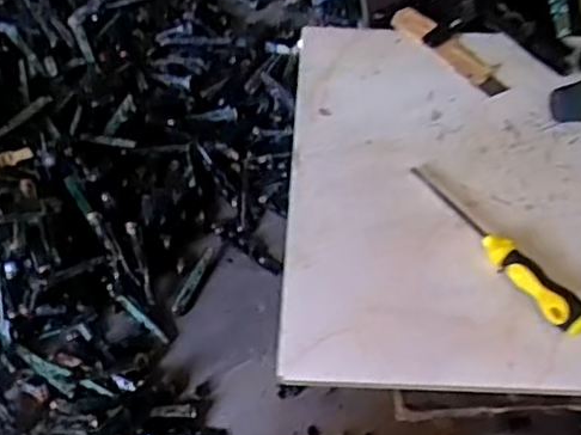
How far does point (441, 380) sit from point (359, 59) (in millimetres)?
262

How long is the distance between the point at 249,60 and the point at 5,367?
54.0cm

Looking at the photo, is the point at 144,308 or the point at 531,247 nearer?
the point at 531,247

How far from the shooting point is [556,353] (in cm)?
46.3

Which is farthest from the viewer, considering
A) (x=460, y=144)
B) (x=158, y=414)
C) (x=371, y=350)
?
(x=158, y=414)

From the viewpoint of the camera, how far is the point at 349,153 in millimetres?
552

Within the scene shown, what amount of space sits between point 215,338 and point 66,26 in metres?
0.53

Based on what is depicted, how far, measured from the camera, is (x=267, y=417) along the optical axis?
35.07 inches

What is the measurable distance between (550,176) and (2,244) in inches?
24.89

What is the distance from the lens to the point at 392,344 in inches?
18.64

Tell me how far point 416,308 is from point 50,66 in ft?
2.63

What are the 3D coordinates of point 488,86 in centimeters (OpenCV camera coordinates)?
(14.9, -9.6, 57.7)

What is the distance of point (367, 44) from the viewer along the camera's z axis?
600mm

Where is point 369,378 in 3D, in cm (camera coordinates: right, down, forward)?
(5.0, 10.0, 45.9)

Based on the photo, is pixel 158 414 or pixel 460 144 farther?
pixel 158 414

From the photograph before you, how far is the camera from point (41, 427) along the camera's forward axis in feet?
2.83

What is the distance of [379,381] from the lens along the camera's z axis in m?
0.46

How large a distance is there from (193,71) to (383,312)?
0.73 metres

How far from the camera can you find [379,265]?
0.50 metres

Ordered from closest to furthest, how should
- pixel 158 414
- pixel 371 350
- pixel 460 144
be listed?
1. pixel 371 350
2. pixel 460 144
3. pixel 158 414

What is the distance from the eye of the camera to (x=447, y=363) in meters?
0.46

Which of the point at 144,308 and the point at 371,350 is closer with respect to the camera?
the point at 371,350

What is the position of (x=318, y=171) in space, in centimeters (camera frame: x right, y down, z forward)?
(2.1, -3.1, 54.0)
